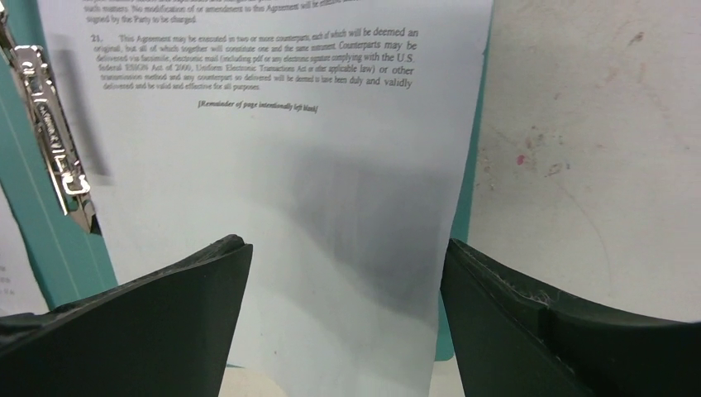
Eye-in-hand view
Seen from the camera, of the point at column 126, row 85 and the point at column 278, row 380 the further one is the point at column 278, row 380.
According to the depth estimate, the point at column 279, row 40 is 17cm from the camera.
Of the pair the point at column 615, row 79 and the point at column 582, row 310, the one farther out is the point at column 615, row 79.
